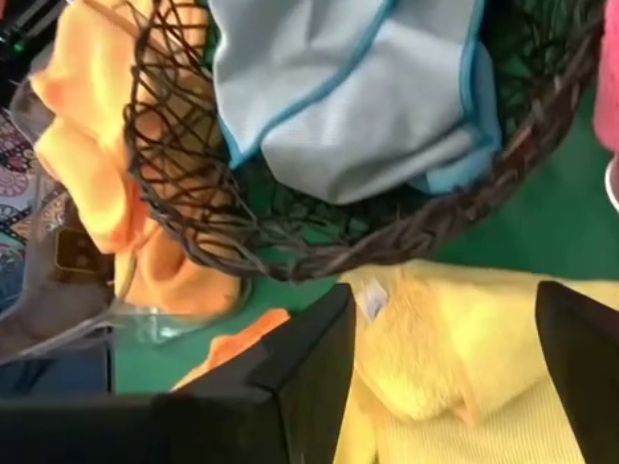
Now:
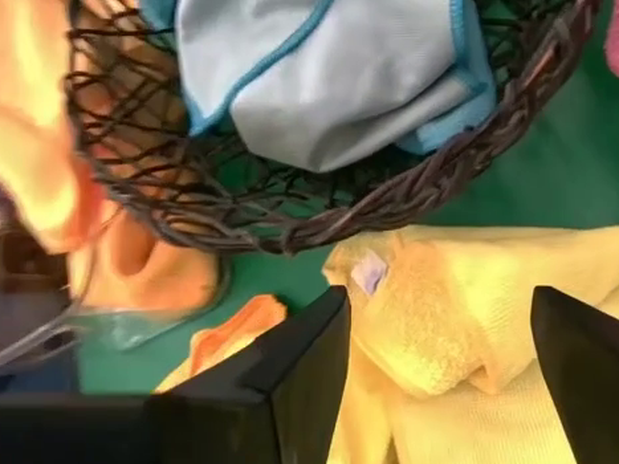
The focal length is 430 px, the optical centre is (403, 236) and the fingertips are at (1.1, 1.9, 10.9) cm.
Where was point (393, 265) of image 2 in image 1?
[393, 295]
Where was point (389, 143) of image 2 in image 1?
[401, 183]
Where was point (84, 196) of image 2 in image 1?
[131, 209]
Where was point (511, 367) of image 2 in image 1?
[489, 402]
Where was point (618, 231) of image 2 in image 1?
[602, 285]
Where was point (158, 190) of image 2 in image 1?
[193, 210]
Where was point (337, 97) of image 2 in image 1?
[355, 142]
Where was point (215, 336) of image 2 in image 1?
[232, 342]
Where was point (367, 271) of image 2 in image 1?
[370, 297]
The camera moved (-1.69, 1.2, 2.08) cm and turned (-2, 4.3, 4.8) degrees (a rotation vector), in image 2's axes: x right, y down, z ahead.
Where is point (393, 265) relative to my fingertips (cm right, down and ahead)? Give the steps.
Match in image 1: (393, 295)
Lens distortion: small
Corrected for the turn = (393, 295) rotated by (2, -4.3, -4.8) degrees = (365, 282)
Parallax in x = 365 - 393 = -28 px
Pixels from centre = 365 - 403 = -38 px
Depth = (focal length * move right - pixels from centre * move ahead) / parallax = (430 * (-1.69) - (-38) * 2.08) / (-28) = (-726.7 - (-79.04)) / (-28) = -647.66 / (-28) = 23.1 cm
Right of the camera = (x - centre x) * depth / focal length = (393 - 403) * 23.1 / 430 = -0.5 cm
Down from the camera = (y - centre y) * depth / focal length = (265 - 236) * 23.1 / 430 = 1.6 cm
From the fingertips = (right, down, depth) - fingertips = (-0.5, 1.6, 23.1) - (1.1, 1.9, 10.9) = (-1.6, -0.3, 12.2) cm
Is that point where the fingertips would close? no
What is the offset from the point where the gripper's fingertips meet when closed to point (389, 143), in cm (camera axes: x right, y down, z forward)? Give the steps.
Match in image 1: (401, 183)
Lens distortion: small
Corrected for the turn = (401, 183) rotated by (2, -4.3, -4.8) degrees = (363, 169)
Parallax in x = 363 - 389 = -26 px
Pixels from centre = 363 - 403 = -40 px
Depth = (focal length * move right - pixels from centre * move ahead) / parallax = (430 * (-1.69) - (-40) * 2.08) / (-26) = (-726.7 - (-83.2)) / (-26) = -643.5 / (-26) = 24.8 cm
Right of the camera = (x - centre x) * depth / focal length = (389 - 403) * 24.8 / 430 = -0.8 cm
Down from the camera = (y - centre y) * depth / focal length = (143 - 236) * 24.8 / 430 = -5.4 cm
From the fingertips = (right, down, depth) - fingertips = (-0.8, -5.4, 24.8) - (1.1, 1.9, 10.9) = (-1.9, -7.3, 13.9) cm
Is that point where the fingertips would close? no
